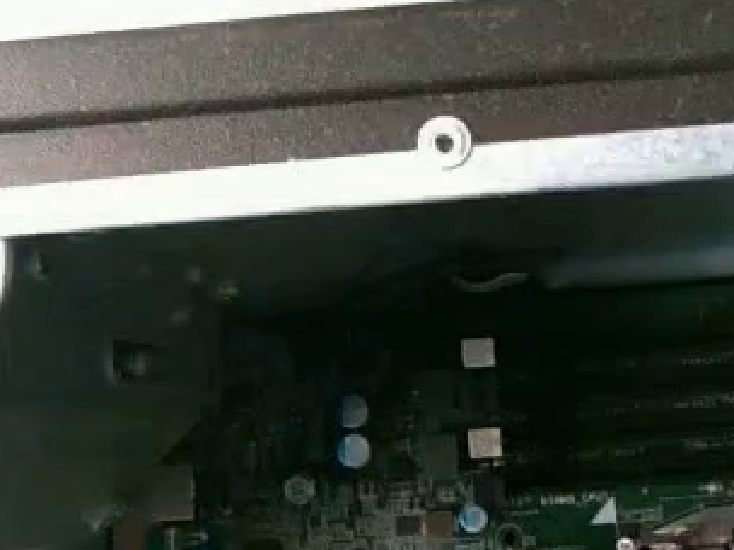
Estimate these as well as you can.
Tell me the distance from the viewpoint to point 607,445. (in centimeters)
Somewhere near 22.3 cm.
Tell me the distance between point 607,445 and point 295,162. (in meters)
Roughly 0.156 m.
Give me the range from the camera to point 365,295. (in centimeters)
21.6 cm from the camera.
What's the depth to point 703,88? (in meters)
Estimated at 0.085 m.
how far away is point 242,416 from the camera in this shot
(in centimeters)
Its depth is about 24.0 cm.
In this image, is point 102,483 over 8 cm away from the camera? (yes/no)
Yes
